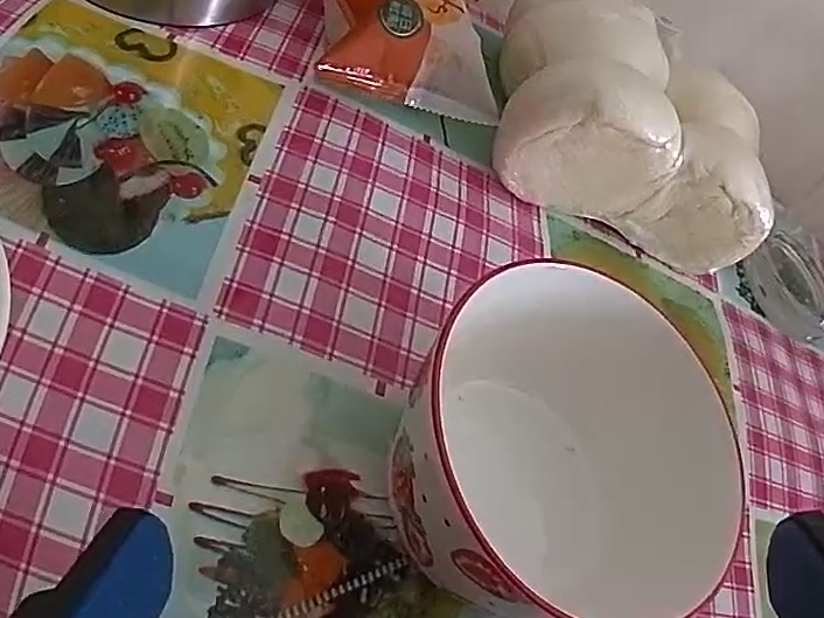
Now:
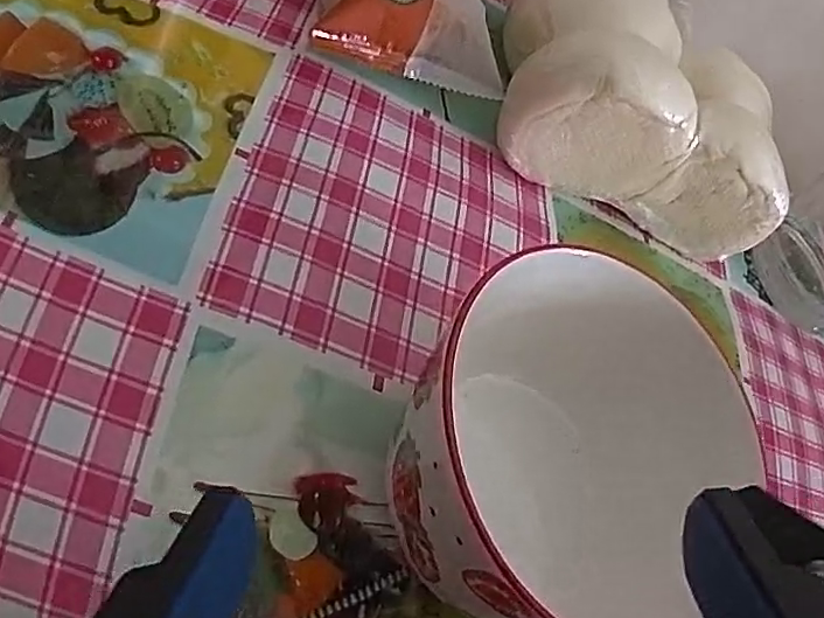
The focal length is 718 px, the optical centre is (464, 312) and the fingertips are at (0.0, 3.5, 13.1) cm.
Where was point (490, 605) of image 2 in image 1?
[478, 584]
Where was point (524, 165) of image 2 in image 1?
[519, 186]
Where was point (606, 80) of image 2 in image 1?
[592, 105]
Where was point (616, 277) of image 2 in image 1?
[600, 291]
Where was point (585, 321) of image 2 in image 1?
[572, 332]
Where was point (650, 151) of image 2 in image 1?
[637, 171]
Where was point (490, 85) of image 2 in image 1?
[486, 112]
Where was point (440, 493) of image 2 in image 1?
[430, 483]
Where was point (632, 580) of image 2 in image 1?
[623, 566]
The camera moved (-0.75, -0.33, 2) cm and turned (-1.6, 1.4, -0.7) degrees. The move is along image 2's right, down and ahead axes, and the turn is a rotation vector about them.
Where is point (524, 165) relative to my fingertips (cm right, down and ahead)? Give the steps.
Same point in image 1: (519, 186)
Lens distortion: small
Corrected for the turn = (519, 186) rotated by (1.6, -1.4, 0.7) degrees = (503, 166)
Disparity in x = 503 - 524 = -21 px
Pixels from centre = 503 - 464 = 39 px
Depth = (focal length * move right - pixels from centre * move ahead) / disparity = (718 * (-0.75) - 39 * 2) / (-21) = (-538.5 - 78) / (-21) = -616.5 / (-21) = 29.4 cm
Right of the camera = (x - centre x) * depth / focal length = (524 - 464) * 29.4 / 718 = 2.5 cm
Down from the camera = (y - centre y) * depth / focal length = (165 - 312) * 29.4 / 718 = -6.0 cm
From the fingertips = (right, down, depth) - fingertips = (2.5, -6.0, 29.4) - (0.0, 3.5, 13.1) = (2.5, -9.5, 16.3) cm
Would the fingertips close on that exact spot? no
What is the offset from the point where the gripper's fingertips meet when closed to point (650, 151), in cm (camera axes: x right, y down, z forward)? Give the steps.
Same point in image 1: (637, 171)
Lens distortion: small
Corrected for the turn = (637, 171) rotated by (1.6, -1.4, 0.7) degrees = (621, 153)
Disparity in x = 621 - 650 = -29 px
Pixels from centre = 621 - 464 = 157 px
Depth = (focal length * move right - pixels from centre * move ahead) / disparity = (718 * (-0.75) - 157 * 2) / (-29) = (-538.5 - 314) / (-29) = -852.5 / (-29) = 29.4 cm
Right of the camera: about 8.0 cm
Down from the camera: about -6.9 cm
From the fingertips = (right, down, depth) - fingertips = (8.0, -6.9, 29.4) - (0.0, 3.5, 13.1) = (8.0, -10.4, 16.3) cm
Would the fingertips close on that exact spot? no
